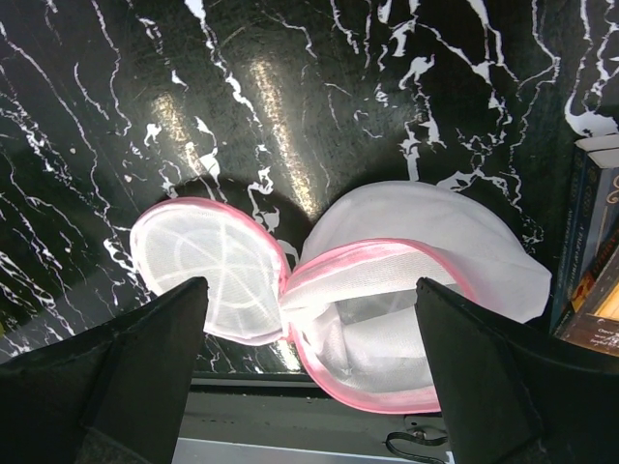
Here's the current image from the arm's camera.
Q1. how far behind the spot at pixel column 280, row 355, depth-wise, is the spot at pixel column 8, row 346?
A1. 5.5 inches.

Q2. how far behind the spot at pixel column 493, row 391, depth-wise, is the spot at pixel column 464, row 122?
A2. 5.5 inches.

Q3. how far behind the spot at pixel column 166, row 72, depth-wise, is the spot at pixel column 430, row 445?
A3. 6.8 inches.

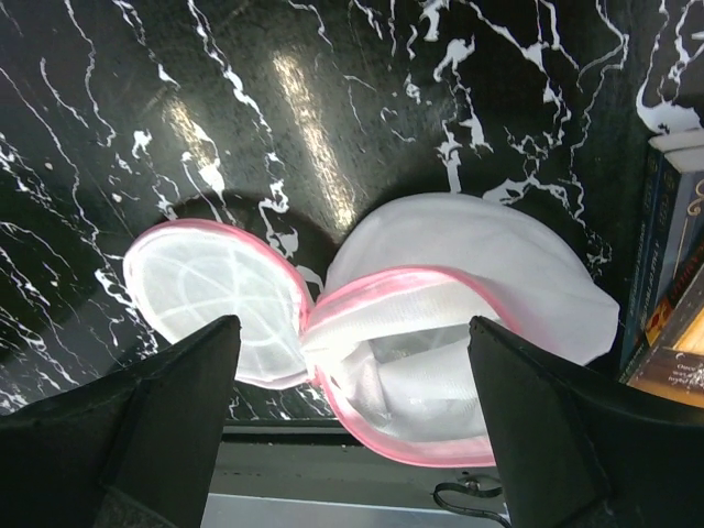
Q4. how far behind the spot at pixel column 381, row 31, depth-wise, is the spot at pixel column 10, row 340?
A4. 9.7 inches.

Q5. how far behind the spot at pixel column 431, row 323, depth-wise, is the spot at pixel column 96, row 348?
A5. 8.6 inches.

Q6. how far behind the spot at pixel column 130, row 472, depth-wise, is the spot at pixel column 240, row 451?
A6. 16.0 inches.

